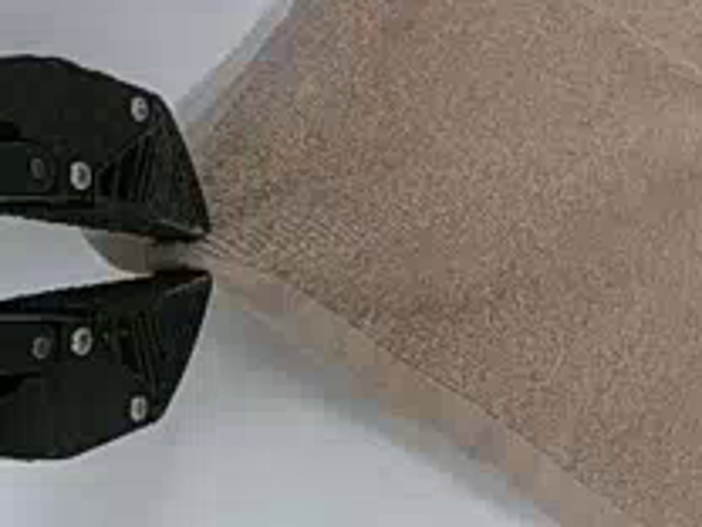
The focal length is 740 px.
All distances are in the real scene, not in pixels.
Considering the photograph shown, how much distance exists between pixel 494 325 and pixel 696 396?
9.1 centimetres

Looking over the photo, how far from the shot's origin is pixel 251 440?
0.771 feet

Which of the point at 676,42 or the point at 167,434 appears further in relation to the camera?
the point at 676,42

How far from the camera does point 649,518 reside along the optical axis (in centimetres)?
26.5

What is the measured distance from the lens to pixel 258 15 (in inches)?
10.64

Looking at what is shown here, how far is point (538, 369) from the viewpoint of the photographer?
272 millimetres

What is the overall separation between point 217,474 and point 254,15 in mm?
158

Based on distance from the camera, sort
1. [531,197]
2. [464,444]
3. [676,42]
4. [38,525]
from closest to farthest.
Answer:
[38,525]
[464,444]
[531,197]
[676,42]

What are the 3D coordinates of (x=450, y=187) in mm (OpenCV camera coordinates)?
(38, -29, 275)

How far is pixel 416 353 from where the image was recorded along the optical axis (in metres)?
0.265

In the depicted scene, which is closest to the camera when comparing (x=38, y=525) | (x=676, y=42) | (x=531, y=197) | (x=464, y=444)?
(x=38, y=525)

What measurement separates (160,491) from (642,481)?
0.173 meters

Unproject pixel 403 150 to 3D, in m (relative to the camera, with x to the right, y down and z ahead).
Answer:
(0.020, -0.043, 0.277)

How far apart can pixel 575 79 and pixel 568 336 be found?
10.8 centimetres

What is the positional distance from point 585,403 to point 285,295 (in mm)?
120

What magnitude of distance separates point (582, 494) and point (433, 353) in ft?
0.249

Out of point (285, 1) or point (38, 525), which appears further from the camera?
point (285, 1)

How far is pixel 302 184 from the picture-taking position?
268 millimetres

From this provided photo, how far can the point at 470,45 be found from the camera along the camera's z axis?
0.293 m

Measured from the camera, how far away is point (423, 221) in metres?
0.271

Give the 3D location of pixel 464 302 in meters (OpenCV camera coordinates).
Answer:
(0.043, 0.014, 0.270)

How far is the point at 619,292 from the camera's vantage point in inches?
11.20
